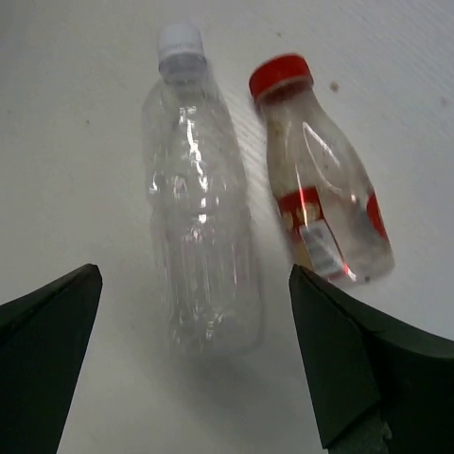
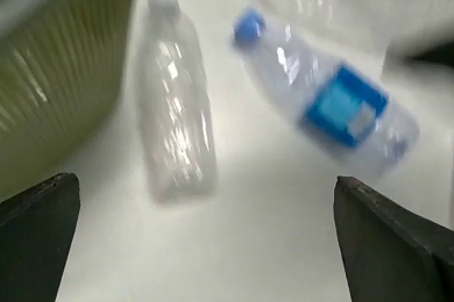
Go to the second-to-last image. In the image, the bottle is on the right.
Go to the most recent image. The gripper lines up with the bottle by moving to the right.
